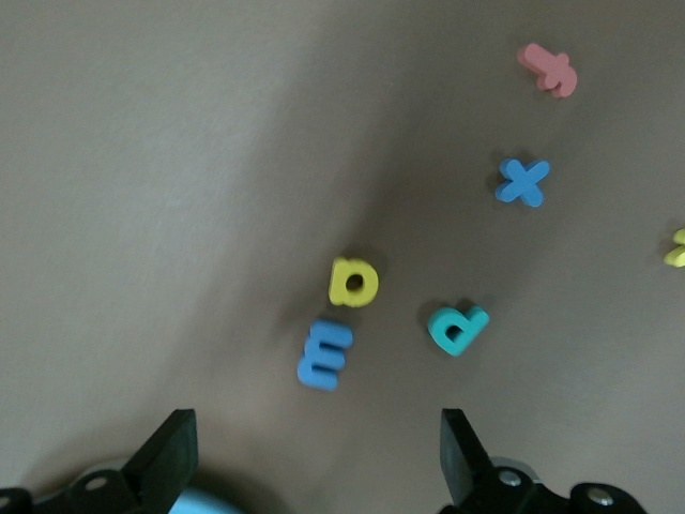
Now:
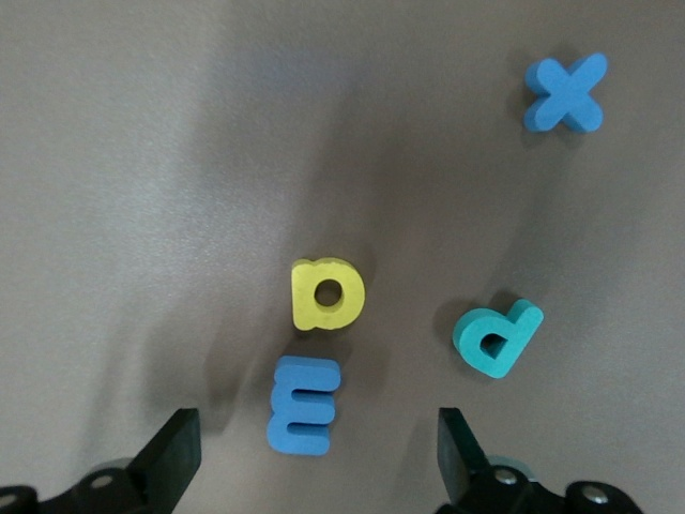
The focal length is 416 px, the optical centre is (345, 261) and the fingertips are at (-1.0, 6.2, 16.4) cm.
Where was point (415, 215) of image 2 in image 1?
[418, 241]
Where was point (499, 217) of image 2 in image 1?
[470, 250]
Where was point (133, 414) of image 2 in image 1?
[214, 341]
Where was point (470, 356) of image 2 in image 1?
[438, 338]
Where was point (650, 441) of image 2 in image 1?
[545, 415]
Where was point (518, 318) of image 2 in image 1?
[472, 318]
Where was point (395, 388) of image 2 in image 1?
[386, 352]
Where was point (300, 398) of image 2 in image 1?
[324, 349]
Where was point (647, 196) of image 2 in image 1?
[565, 252]
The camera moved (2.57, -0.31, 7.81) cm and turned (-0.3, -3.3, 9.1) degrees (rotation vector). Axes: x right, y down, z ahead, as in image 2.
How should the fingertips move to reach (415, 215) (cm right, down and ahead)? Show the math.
Same point in image 1: (418, 241)
Lens distortion: small
Corrected for the turn = (418, 241) rotated by (0.3, 3.3, -9.1) degrees = (439, 225)
Parallax in x = 439 - 415 = 24 px
Pixels from centre = 439 - 345 = 94 px
Depth = (focal length × move right - pixels from centre × move ahead) / parallax = (416 × 2.57 - 94 × 7.81) / 24 = (1069.12 - 734.14) / 24 = 334.98 / 24 = 14.0 cm
Right of the camera = (x - centre x) × depth / focal length = (415 - 345) × 14.0 / 416 = 2.4 cm
Down from the camera = (y - centre y) × depth / focal length = (215 - 261) × 14.0 / 416 = -1.5 cm
Offset = (right, down, depth) - fingertips = (2.4, -1.5, 14.0) - (-1.0, 6.2, 16.4) = (3.4, -7.7, -2.4) cm
If I closed now, would that point be between the fingertips? no
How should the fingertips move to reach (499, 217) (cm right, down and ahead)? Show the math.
Same point in image 1: (470, 250)
Lens distortion: small, but the point shifts too little to triangulate reliably
Estimated depth ≈ 15.0 cm
Right of the camera = (x - centre x) × depth / focal length = (499 - 345) × 15.0 / 416 = 5.6 cm
Down from the camera = (y - centre y) × depth / focal length = (217 - 261) × 15.0 / 416 = -1.6 cm
Offset = (right, down, depth) - fingertips = (5.6, -1.6, 15.0) - (-1.0, 6.2, 16.4) = (6.6, -7.8, -1.4) cm
If I closed now, would that point be between the fingertips? no
